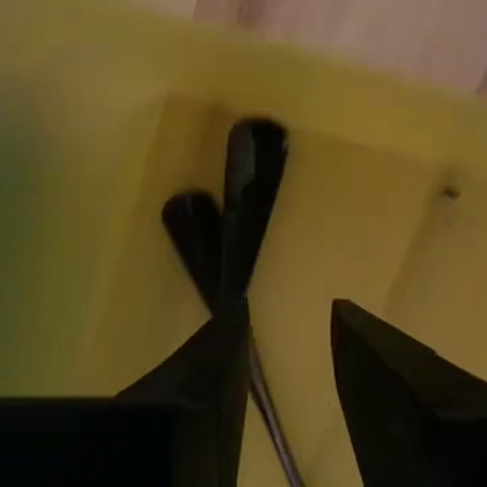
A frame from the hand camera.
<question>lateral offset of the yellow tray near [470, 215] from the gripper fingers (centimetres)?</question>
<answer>right by 6 centimeters</answer>
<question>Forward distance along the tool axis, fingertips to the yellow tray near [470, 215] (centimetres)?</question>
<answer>5 centimeters</answer>
